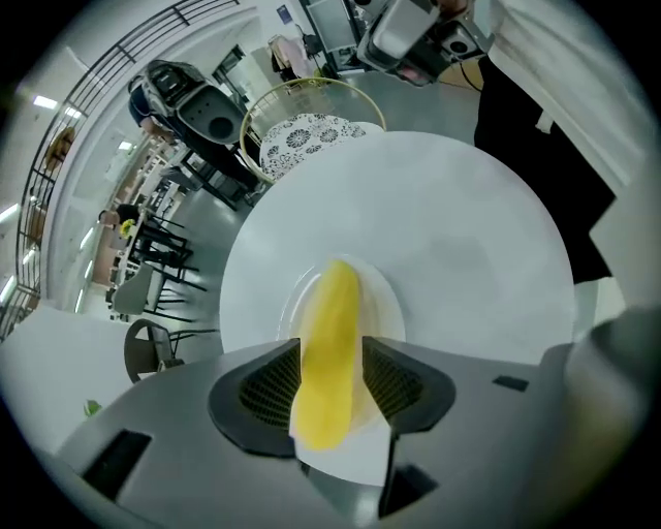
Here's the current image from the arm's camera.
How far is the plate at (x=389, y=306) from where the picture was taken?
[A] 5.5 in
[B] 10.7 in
A
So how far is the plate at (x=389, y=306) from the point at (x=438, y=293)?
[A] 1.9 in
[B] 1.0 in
A
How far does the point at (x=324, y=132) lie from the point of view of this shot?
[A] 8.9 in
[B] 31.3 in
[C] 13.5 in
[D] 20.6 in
D
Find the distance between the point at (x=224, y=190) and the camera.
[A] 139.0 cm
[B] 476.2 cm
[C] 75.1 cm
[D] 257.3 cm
A
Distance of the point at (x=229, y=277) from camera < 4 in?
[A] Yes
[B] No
B
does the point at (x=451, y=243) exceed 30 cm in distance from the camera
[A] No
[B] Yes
A
